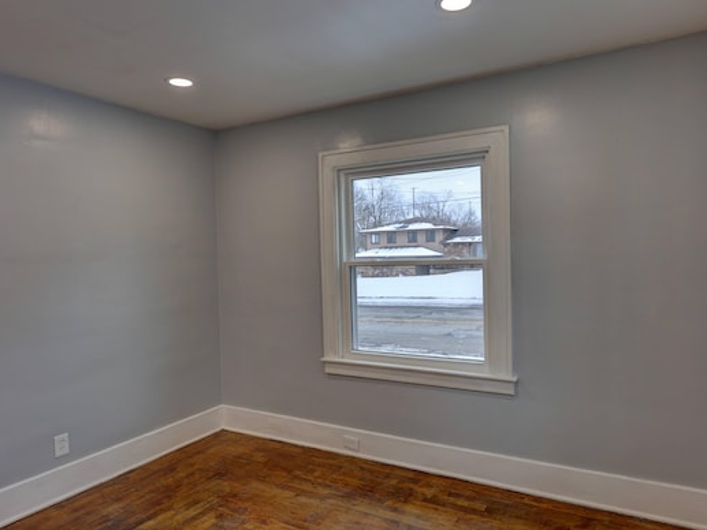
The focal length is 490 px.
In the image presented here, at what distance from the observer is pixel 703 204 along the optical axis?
2.36m

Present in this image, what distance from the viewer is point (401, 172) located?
3.33 meters

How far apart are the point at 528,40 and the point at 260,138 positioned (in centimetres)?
217

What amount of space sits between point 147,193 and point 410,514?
277 cm

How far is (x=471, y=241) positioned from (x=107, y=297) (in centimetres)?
242

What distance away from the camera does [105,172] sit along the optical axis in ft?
10.9

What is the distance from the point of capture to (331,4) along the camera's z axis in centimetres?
209

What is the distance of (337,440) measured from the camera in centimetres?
356

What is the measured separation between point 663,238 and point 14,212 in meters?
3.53

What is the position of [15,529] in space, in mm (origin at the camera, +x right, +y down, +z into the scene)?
(-1802, 1416, 2698)

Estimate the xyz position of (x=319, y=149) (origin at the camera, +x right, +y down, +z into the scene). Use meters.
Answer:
(-0.25, -0.84, 3.59)

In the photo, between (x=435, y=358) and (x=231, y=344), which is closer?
(x=435, y=358)

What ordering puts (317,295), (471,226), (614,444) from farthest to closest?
(317,295), (471,226), (614,444)

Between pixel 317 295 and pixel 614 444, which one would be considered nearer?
pixel 614 444

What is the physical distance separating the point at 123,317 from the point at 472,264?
7.82 ft

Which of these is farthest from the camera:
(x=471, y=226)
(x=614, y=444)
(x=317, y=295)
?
(x=317, y=295)

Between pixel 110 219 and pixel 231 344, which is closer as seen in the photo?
pixel 110 219

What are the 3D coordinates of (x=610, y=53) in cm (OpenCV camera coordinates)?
(138, -113, 257)

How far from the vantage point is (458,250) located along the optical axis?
312cm

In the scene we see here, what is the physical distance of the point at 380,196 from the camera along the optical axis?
136 inches

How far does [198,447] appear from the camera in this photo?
377cm

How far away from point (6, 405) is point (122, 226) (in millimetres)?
1264

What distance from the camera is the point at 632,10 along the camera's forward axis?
213cm
